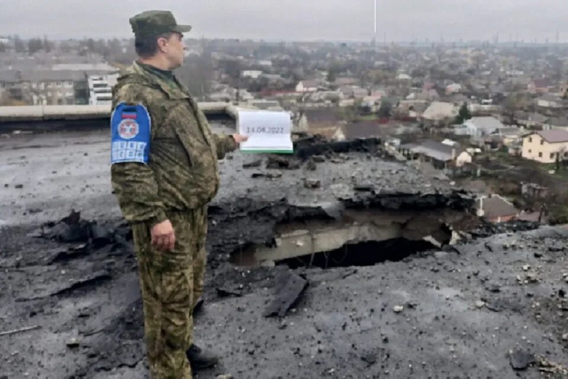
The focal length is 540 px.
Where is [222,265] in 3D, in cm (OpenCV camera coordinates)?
(-44, 54, 385)

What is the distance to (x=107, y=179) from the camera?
5762mm

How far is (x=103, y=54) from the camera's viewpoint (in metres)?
72.6

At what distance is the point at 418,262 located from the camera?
12.8ft

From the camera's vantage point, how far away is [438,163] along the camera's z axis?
125 feet

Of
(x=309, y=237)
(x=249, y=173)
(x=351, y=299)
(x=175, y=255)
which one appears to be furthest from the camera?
(x=249, y=173)

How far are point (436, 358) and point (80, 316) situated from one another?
2031mm

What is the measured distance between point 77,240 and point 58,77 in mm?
46333

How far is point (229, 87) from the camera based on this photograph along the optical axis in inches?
2190

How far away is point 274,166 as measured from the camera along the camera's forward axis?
614cm

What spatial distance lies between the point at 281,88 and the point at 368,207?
228ft

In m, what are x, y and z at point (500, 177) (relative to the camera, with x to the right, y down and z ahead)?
(14.57, -0.82, 36.00)

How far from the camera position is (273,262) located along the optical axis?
15.3ft

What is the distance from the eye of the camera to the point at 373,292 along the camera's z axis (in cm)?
346

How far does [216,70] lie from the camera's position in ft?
213

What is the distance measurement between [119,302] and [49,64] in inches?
2342

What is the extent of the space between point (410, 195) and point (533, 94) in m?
82.3

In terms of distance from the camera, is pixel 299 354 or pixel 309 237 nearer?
pixel 299 354

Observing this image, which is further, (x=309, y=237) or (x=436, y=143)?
(x=436, y=143)

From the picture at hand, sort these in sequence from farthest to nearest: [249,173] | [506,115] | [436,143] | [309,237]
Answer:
[506,115] → [436,143] → [249,173] → [309,237]

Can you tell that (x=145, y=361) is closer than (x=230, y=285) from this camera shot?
Yes

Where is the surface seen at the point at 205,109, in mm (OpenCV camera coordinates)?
(-1369, -1389, 9352)

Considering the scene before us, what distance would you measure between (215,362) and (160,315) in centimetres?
45
